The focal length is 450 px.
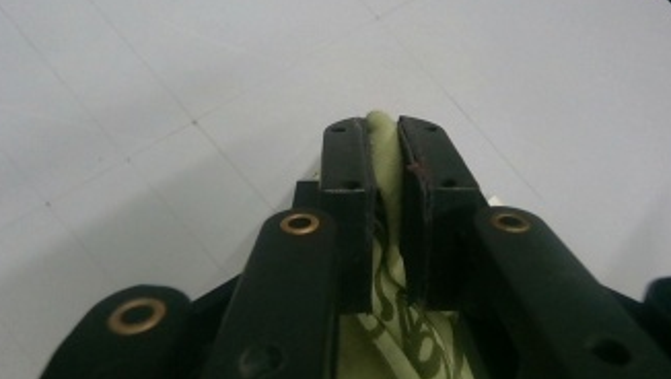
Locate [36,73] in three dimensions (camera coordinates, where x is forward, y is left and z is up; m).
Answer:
(0.174, 0.114, 0.044)

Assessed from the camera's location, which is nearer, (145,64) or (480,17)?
(145,64)

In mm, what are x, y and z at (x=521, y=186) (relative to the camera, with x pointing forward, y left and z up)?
(235, -100, 2)

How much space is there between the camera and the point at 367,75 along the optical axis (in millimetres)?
228

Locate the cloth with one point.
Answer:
(385,248)

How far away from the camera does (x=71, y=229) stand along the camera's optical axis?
6.23 inches

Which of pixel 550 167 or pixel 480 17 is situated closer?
pixel 550 167

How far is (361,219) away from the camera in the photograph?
90 mm

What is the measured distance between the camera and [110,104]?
179 millimetres

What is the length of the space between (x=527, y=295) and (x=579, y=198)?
216 mm

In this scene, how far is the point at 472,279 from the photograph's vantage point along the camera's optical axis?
8.1 centimetres

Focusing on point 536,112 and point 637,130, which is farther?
point 637,130

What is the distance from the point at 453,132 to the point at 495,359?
173 mm

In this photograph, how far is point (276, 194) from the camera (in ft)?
0.62

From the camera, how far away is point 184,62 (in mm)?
196

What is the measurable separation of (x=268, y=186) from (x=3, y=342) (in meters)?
0.10

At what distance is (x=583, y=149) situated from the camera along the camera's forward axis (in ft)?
0.86

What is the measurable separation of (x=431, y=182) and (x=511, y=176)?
0.16 metres
